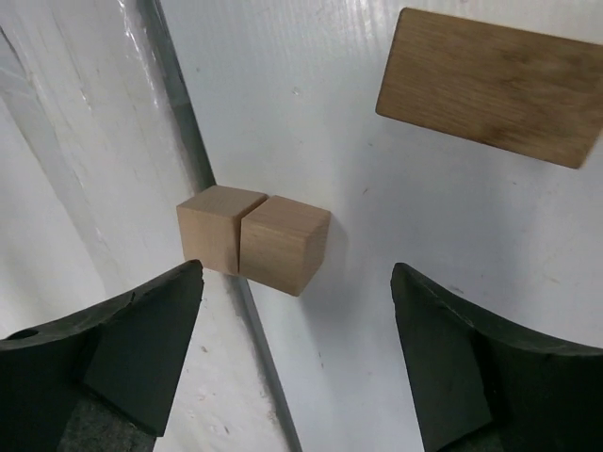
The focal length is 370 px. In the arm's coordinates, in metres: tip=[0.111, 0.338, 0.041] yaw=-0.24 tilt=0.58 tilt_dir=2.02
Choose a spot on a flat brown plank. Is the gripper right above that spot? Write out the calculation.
Flat brown plank: pixel (490, 85)
Going straight down, the gripper lands at: (298, 267)
Error right in the picture: about 0.059 m
Error up in the picture: about 0.071 m
Picture right, in the arm's axes = (cos(yaw), sin(yaw)) = (cos(-0.24), sin(-0.24)) = (0.971, -0.238)
Picture up, in the arm's axes = (-sin(yaw), cos(yaw)) = (0.238, 0.971)
Move = error right * picture right + error up * picture up = 0.059 * (0.971, -0.238) + 0.071 * (0.238, 0.971) = (0.074, 0.055) m
Target = tip + move = (0.111, 0.338) + (0.074, 0.055) = (0.185, 0.393) m
Distance to move = sqrt(0.074^2 + 0.055^2) = 0.092 m
Lined up (within 0.02 m)? 0.092 >= 0.02, so no
